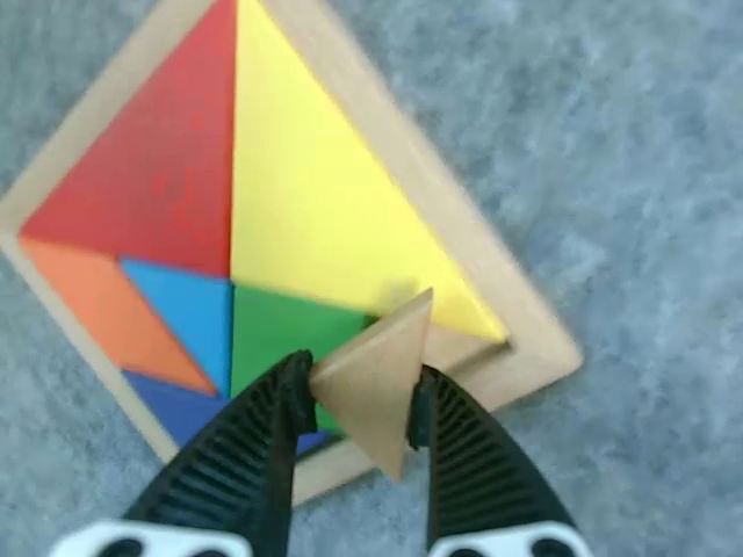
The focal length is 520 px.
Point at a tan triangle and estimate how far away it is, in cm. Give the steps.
Location: (374, 362)
Edge pixels: (314, 365), (413, 385)
Size in the image = sqrt((413 - 314)^2 + (385 - 365)^2) = 101 px
True size ≈ 2.2 cm
Depth = focal length * true size / size in the image = 520 * 2.2 / 101 = 11.3 cm
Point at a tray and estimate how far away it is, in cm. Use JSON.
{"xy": [528, 348], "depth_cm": 11.5}
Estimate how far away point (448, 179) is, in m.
0.11
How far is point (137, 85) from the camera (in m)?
0.12
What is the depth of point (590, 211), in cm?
11.1
